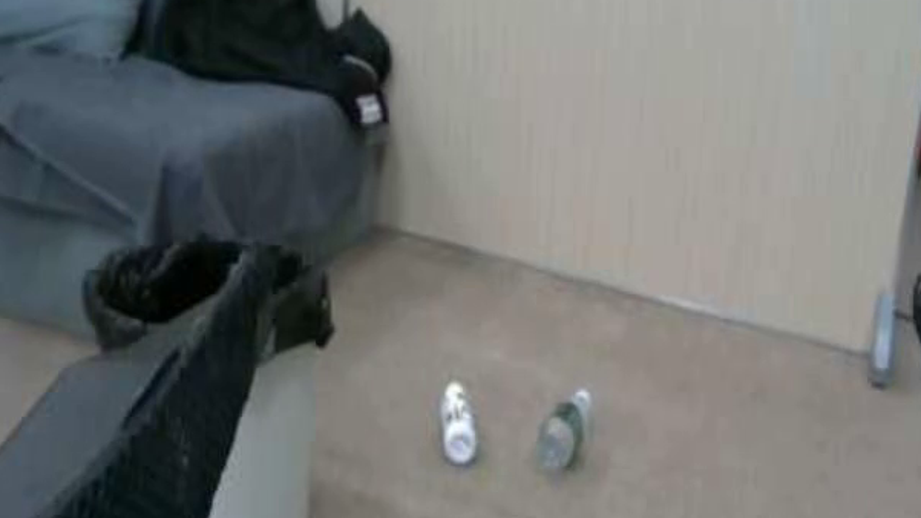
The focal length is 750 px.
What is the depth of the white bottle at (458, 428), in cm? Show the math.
Physical size ≈ 12.2 cm
Edges: (454, 382), (462, 464)
Apparent size = √((462 − 454)² + (464 − 382)²) = 82 px
Depth = focal length × physical size / apparent size = 750 × 12.2 / 82 = 111.6 cm
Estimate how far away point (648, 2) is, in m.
1.645
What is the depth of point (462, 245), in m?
1.906
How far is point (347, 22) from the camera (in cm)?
182.9
